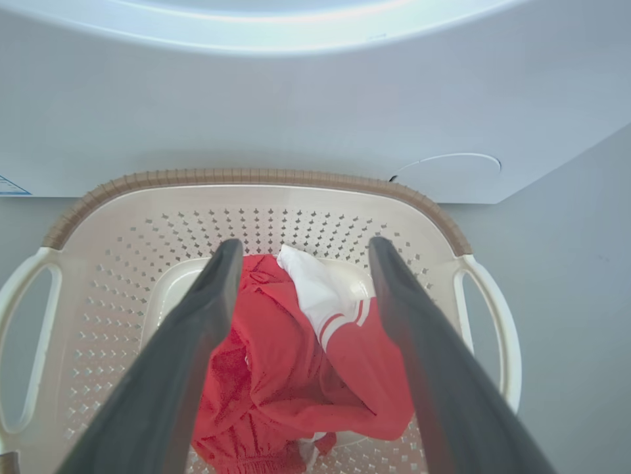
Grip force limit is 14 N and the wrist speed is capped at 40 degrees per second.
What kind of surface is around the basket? It is a plain grey floor.
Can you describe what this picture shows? Two dark gripper fingers reach over a cream plastic basket with red and white fabric in it, next to a large white appliance.
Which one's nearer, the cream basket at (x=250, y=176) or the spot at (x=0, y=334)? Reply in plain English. The nearer one is the spot at (x=0, y=334).
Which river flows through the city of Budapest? The Danube flows through Budapest.
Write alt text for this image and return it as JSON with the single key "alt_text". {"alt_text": "View from above of gripper fingers over a perforated basket containing red and white cloth"}
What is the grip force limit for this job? The grip force limit is 14 N.
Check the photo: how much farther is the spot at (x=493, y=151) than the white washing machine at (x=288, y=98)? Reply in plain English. Roughly 6.6 centimeters.
